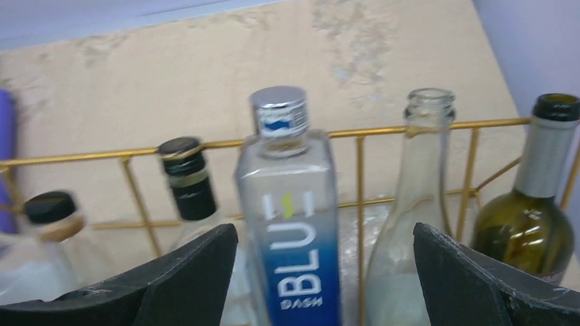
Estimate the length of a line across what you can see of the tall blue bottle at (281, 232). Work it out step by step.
True size ≈ 5.7 cm
Edge pixels: (249, 236), (337, 227)
Size in pixels = sqrt((337 - 249)^2 + (236 - 227)^2) = 88 px
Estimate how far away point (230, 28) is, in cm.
51.9
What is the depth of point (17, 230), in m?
0.43
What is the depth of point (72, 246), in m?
0.24
